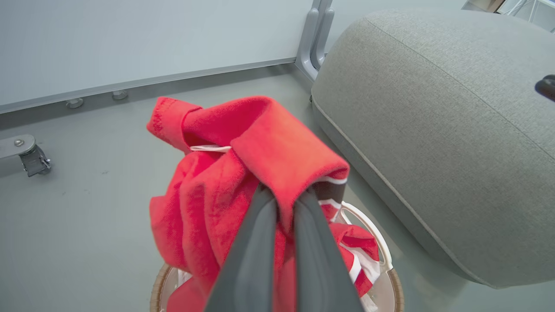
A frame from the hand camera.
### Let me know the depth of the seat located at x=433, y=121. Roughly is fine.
Somewhere near 326 mm.

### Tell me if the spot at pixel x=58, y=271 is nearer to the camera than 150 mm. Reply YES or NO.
NO

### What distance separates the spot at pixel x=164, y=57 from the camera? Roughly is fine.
The camera is 498 mm from the spot at pixel x=164, y=57.

